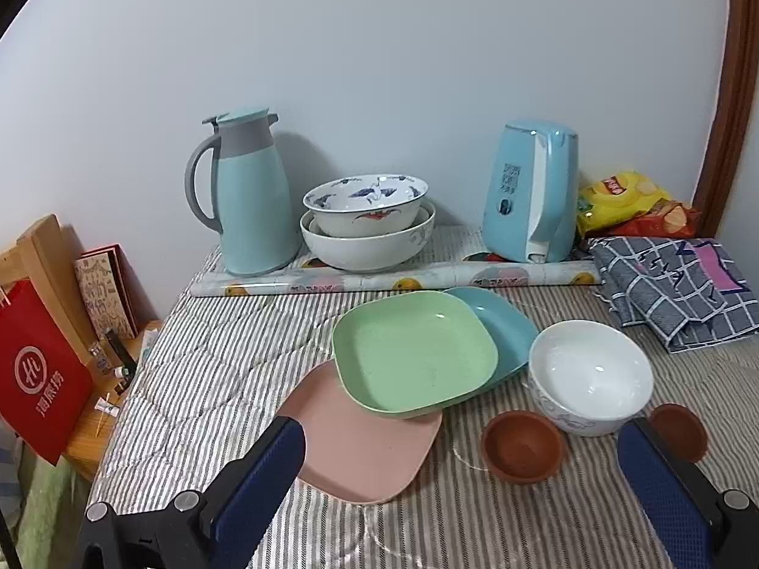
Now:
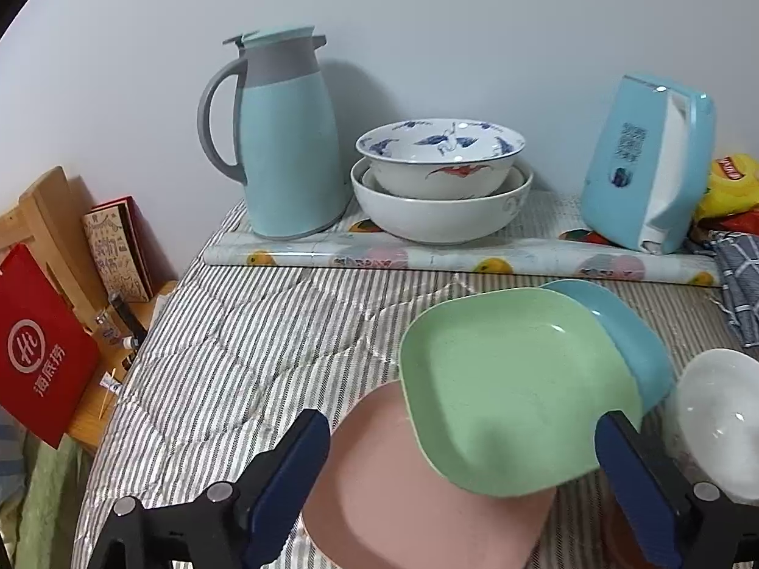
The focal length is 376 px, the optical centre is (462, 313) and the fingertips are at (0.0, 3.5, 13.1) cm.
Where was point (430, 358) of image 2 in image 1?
[354, 344]
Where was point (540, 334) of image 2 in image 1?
[430, 322]
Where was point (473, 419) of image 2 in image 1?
[383, 378]
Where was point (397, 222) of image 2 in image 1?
[335, 257]
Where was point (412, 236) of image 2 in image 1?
[347, 266]
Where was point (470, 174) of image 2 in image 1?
[384, 217]
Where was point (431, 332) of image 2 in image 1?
[353, 326]
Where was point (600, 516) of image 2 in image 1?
[485, 446]
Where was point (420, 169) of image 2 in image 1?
[349, 216]
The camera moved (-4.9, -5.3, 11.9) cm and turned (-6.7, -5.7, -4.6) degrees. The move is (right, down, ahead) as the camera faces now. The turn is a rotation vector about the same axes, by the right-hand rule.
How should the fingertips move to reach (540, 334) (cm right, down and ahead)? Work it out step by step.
Match in image 1: (430, 322)
Lens distortion: small
With the camera's turn undone = (430, 322) rotated by (6.7, 5.7, 4.6) degrees = (469, 277)
Disparity in x = 469 - 540 = -71 px
Pixels from centre = 469 - 462 = 7 px
Depth = (focal length × move right - pixels from centre × move ahead) / disparity = (376 × (-4.9) - 7 × 11.9) / (-71) = (-1842.4 - 83.3) / (-71) = -1925.7 / (-71) = 27.1 cm
Right of the camera = (x - centre x) × depth / focal length = (540 - 462) × 27.1 / 376 = 5.6 cm
Down from the camera = (y - centre y) × depth / focal length = (334 - 313) × 27.1 / 376 = 1.5 cm
From the fingertips = (right, down, depth) - fingertips = (5.6, 1.5, 27.1) - (0.0, 3.5, 13.1) = (5.6, -2.0, 14.0) cm
Is that point where the fingertips would close? no
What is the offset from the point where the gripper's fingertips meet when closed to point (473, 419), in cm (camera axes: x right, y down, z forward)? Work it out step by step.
Match in image 1: (383, 378)
Lens distortion: small
With the camera's turn undone = (383, 378) rotated by (6.7, 5.7, 4.6) degrees = (419, 328)
Disparity in y = 328 - 419 = -91 px
Pixels from centre = 328 - 313 = 15 px
Depth = (focal length × move down - pixels from centre × move ahead) / disparity = (376 × (-5.3) - 15 × 11.9) / (-91) = (-1992.8 - 178.5) / (-91) = -2171.3 / (-91) = 23.9 cm
Right of the camera ≈ 0.7 cm
Down from the camera ≈ 6.9 cm
From the fingertips = (right, down, depth) - fingertips = (0.7, 6.9, 23.9) - (0.0, 3.5, 13.1) = (0.7, 3.4, 10.8) cm
Is that point where the fingertips would close? no
